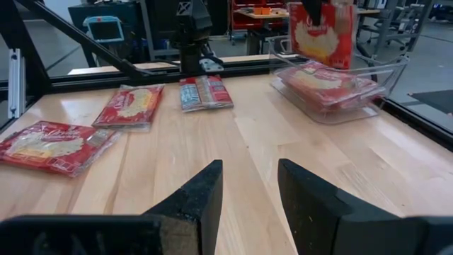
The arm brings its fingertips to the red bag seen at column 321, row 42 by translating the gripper 15.2cm to the right, 5.6cm up and 32.9cm forward.
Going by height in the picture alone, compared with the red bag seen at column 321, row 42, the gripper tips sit lower.
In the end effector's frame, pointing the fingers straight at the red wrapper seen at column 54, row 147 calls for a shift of 27.0cm to the left and 9.0cm down.
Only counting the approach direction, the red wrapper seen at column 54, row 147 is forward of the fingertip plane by 21.1cm.
